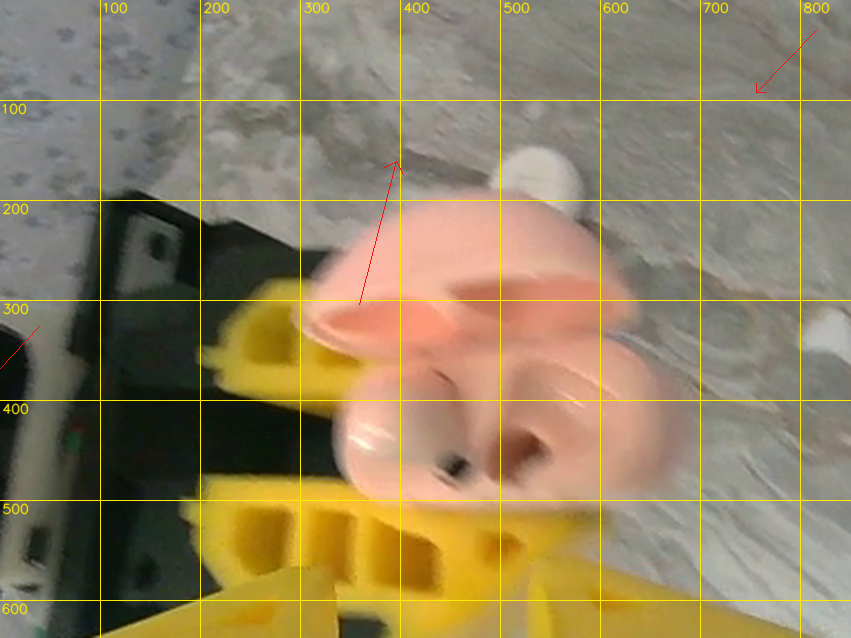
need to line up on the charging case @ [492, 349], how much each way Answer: 0.9 centimetres right and 1.1 centimetres up, roughly.
